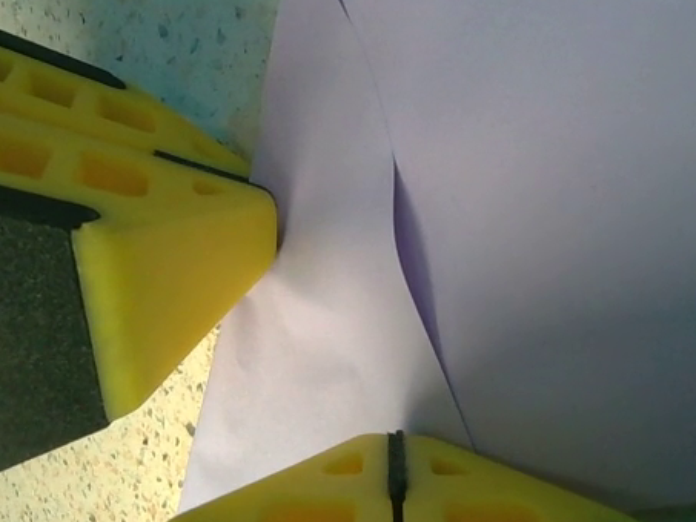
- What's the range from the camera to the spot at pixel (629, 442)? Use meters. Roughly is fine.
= 0.07
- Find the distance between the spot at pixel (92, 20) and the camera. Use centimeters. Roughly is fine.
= 15
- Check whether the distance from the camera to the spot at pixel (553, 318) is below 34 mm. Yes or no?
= No
